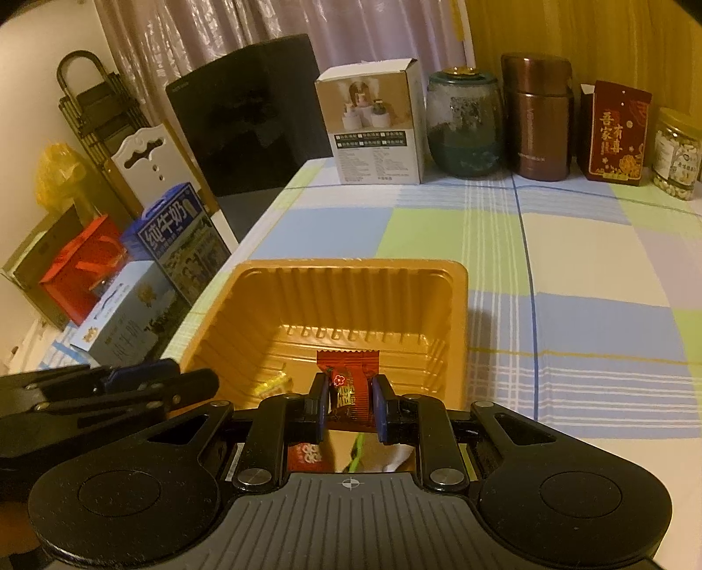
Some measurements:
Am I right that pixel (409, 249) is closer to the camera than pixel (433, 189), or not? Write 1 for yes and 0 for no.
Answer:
1
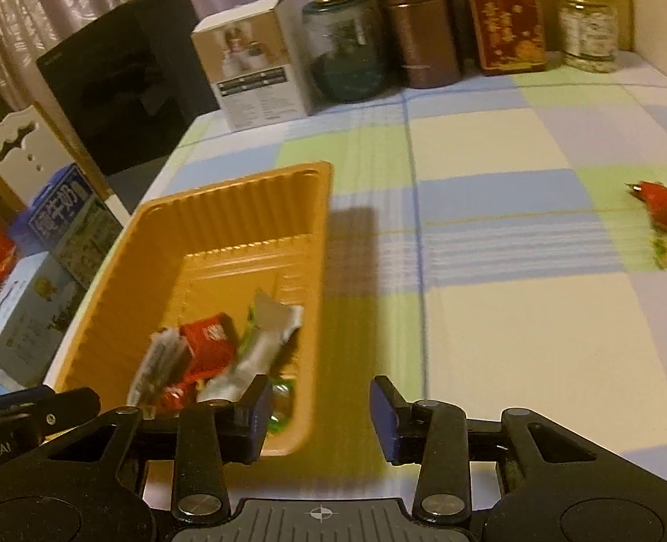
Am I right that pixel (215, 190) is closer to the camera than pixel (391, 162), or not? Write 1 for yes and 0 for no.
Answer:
1
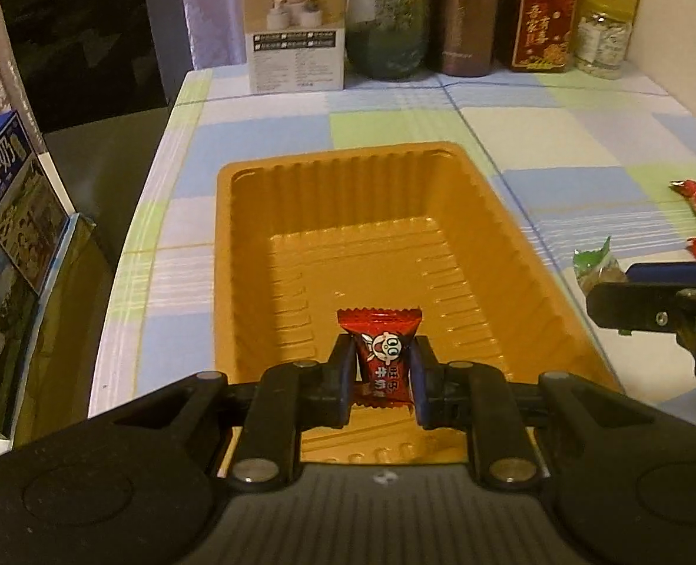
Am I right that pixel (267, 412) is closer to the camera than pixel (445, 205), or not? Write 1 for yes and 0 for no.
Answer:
1
